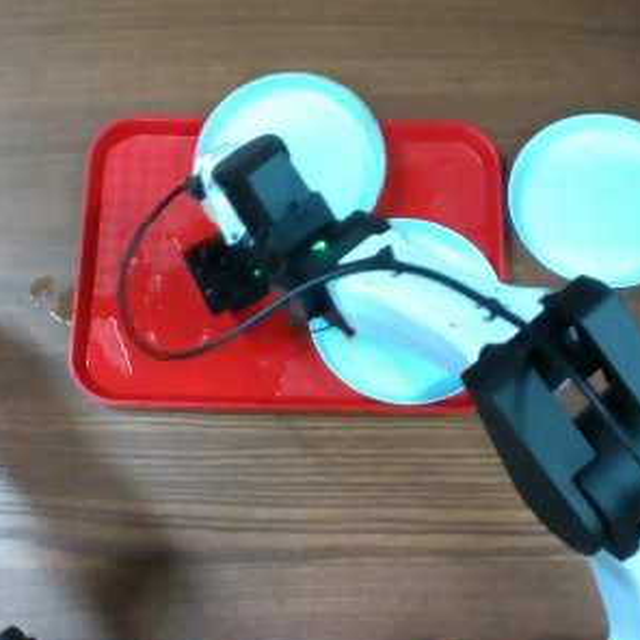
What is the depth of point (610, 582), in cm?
60.6
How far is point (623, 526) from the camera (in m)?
0.525
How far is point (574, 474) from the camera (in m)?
0.510
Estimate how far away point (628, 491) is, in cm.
51.7
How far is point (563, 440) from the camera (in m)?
0.509
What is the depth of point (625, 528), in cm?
52.7
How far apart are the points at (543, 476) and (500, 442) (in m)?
0.032
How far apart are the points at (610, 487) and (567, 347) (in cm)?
8.2
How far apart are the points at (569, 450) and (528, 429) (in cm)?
2.6
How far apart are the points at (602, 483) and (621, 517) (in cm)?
2.3
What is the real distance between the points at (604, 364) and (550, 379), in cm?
3.6
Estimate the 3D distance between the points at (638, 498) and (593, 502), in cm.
2.7
